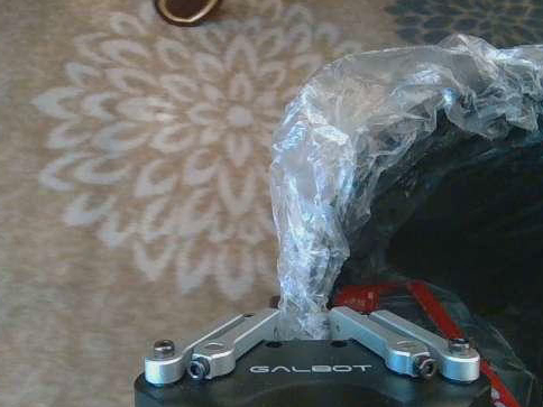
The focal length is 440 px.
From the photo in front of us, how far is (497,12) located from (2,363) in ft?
2.761

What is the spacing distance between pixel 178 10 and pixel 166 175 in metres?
0.231

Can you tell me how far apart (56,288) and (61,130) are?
0.181m

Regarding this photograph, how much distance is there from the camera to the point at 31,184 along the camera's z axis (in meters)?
0.462

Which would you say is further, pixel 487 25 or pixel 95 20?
pixel 487 25

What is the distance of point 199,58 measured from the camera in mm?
572

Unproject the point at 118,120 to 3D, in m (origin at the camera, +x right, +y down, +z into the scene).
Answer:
(-0.178, -0.097, 0.513)

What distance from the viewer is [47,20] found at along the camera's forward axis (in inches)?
21.79

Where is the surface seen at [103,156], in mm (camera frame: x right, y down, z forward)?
(-186, -53, 491)

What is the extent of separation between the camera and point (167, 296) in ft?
1.445

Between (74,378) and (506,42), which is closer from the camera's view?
(74,378)

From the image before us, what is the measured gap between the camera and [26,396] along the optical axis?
383 mm

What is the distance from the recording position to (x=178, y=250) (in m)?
0.462

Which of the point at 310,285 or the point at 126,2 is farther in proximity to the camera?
the point at 126,2

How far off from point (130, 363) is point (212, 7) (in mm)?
437

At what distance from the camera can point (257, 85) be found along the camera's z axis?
57.1 cm

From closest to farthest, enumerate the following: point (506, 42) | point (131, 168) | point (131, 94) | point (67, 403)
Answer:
point (67, 403) → point (131, 168) → point (131, 94) → point (506, 42)

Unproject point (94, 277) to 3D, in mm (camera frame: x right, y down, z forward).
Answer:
(-174, 73, 435)

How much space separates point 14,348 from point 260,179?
0.297m

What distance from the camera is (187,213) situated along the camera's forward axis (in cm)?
48.1

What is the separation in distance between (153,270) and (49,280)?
0.097m

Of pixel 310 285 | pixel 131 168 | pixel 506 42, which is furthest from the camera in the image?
pixel 506 42

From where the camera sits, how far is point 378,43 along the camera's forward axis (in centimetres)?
64.7
